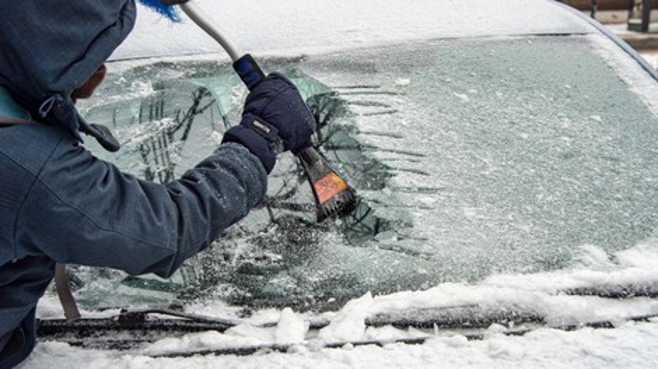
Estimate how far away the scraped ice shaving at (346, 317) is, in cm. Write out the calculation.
Opposite edges: (324, 342), (372, 294)
Physical size ≈ 12.4 cm
Size in pixels = √((372 - 324)² + (342 - 294)²) = 68 px
Focal length ≈ 780 px
Distance = focal length · physical size / size in pixels = 780 · 12.4 / 68 = 142.2 cm
